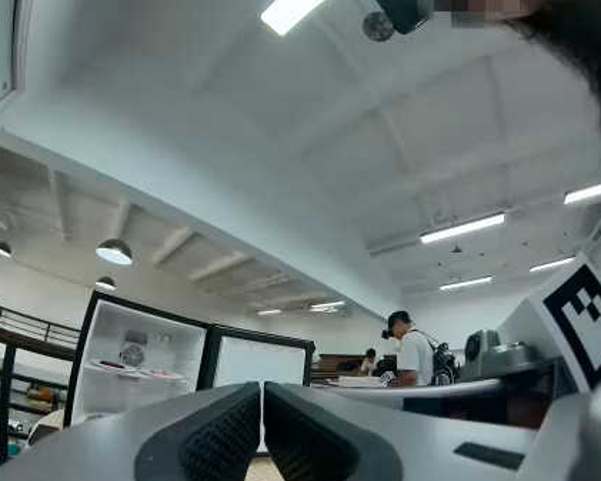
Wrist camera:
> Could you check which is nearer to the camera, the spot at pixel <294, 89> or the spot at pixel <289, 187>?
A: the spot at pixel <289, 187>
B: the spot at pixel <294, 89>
B
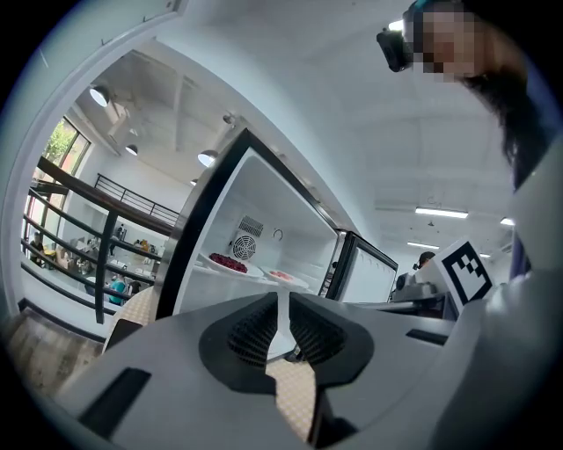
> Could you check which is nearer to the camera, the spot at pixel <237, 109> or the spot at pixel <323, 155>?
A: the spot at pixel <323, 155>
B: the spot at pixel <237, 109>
B
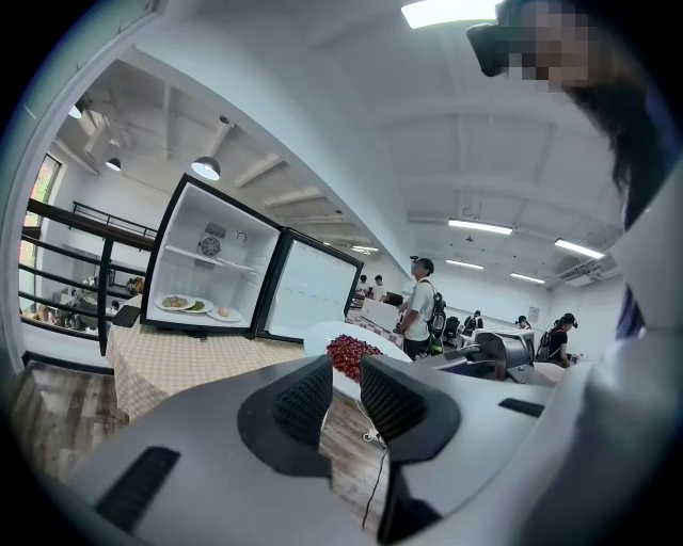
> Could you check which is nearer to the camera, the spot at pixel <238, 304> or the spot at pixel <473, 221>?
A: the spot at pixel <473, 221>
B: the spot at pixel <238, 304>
B
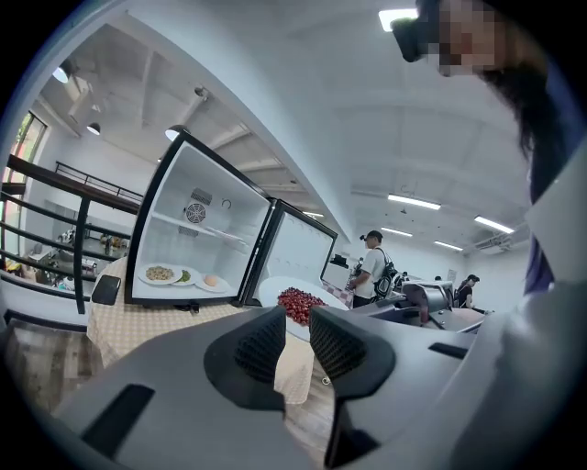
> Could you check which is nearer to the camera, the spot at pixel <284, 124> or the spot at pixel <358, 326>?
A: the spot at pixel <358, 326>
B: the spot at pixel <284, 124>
A
